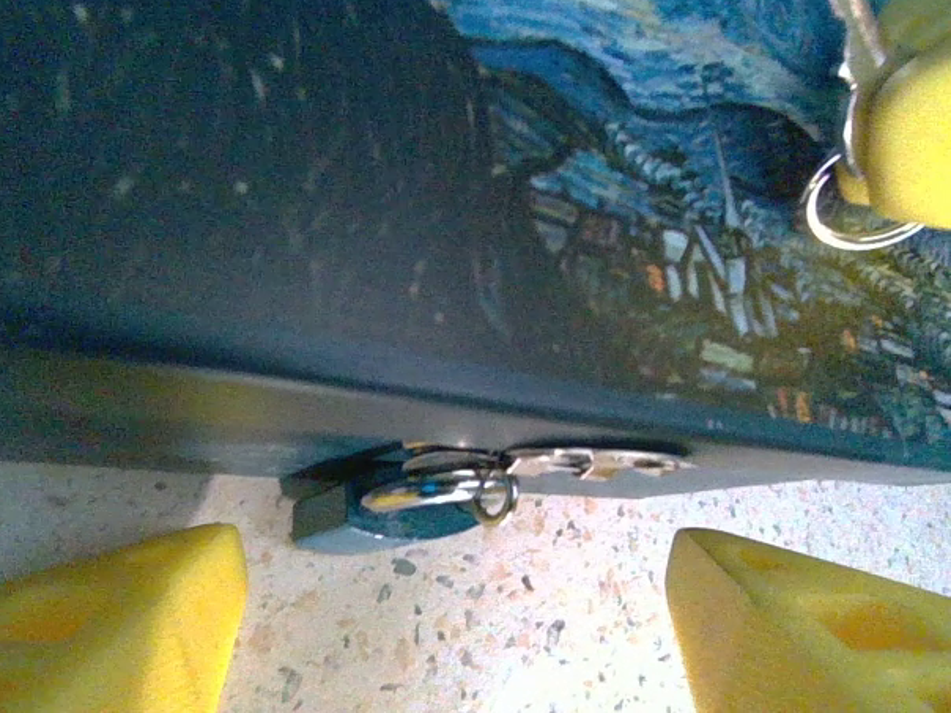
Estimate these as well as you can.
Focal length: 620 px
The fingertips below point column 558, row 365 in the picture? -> Yes
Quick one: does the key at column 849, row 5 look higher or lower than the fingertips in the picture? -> Higher
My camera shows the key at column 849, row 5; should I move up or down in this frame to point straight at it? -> Up
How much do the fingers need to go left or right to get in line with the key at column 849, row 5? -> Right 0.041 meters
